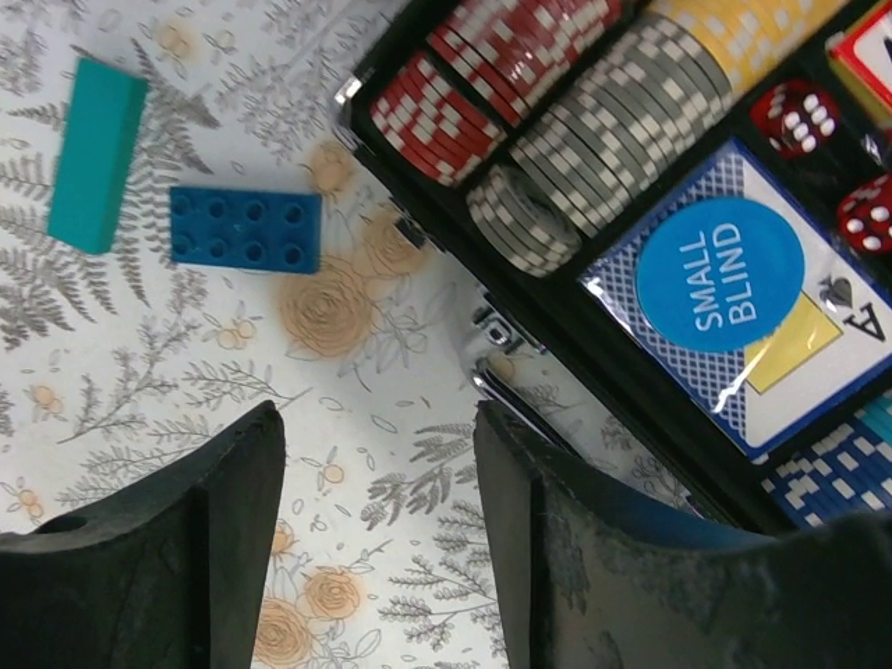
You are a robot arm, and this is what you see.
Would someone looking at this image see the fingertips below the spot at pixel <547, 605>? No.
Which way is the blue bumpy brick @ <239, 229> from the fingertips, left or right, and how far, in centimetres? Left: 5.7 cm.
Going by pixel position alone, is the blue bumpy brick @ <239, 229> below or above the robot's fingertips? Above.
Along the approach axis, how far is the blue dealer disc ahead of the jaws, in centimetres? Roughly 5.8 cm.
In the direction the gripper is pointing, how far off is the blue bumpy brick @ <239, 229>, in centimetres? Roughly 10.9 cm.
